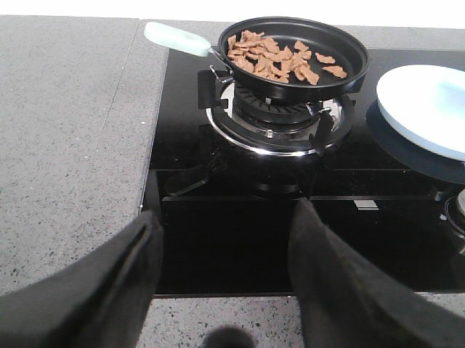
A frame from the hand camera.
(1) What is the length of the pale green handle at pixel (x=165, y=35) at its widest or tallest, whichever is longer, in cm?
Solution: It comes to about 6.3 centimeters.
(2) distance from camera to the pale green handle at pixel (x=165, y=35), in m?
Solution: I'd estimate 0.328 meters.
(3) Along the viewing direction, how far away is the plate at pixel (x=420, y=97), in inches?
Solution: 18.5 inches.
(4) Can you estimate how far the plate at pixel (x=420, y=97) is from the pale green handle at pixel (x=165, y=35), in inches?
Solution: Straight line: 13.4 inches.
